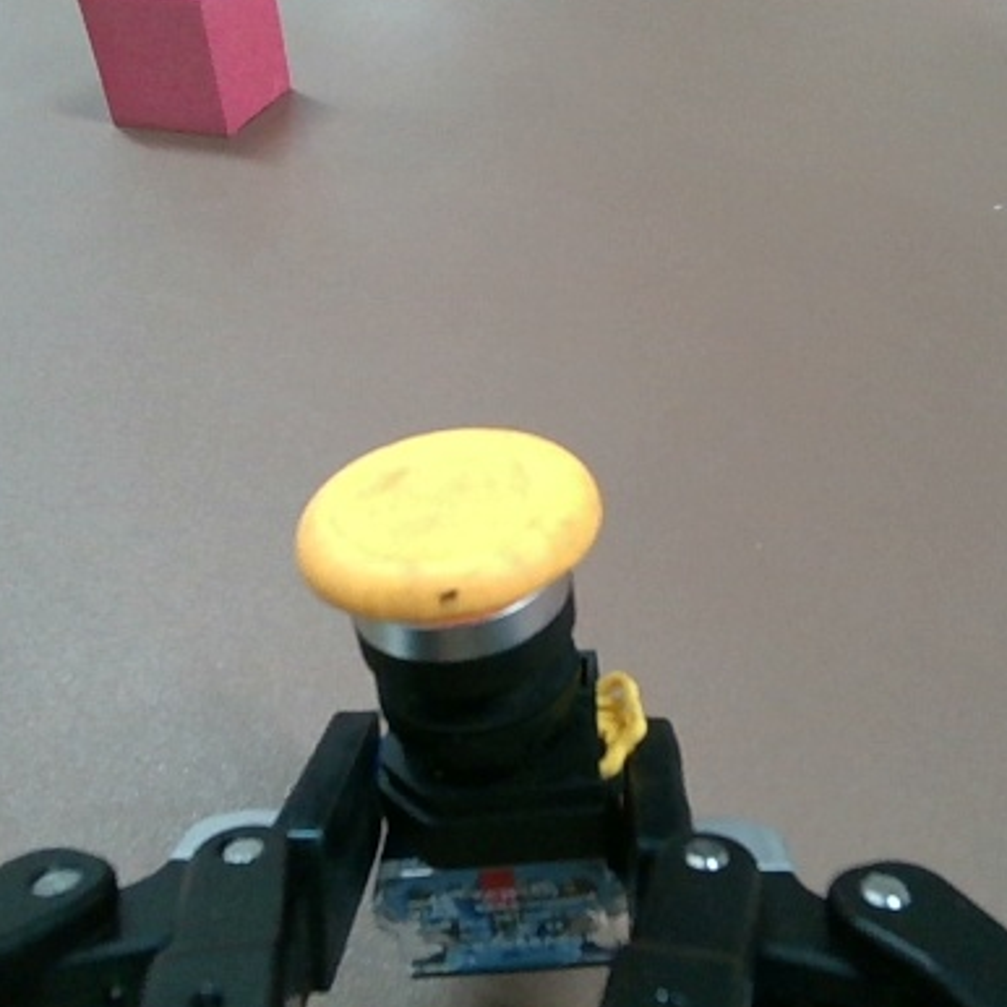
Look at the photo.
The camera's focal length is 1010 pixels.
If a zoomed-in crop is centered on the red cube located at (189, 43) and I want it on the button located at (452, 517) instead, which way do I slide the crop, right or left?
Right.
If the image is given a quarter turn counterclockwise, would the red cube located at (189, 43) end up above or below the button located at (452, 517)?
Below.
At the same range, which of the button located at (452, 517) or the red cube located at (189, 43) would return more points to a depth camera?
The red cube.
